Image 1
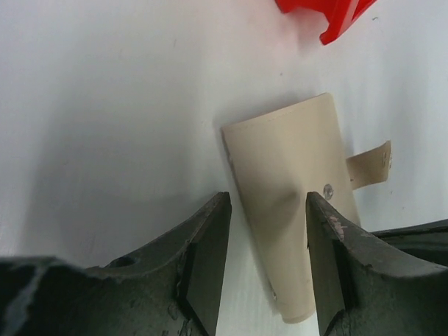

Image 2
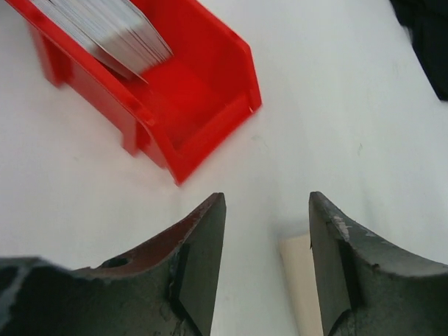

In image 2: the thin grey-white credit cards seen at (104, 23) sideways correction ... Left: 0.120 m.
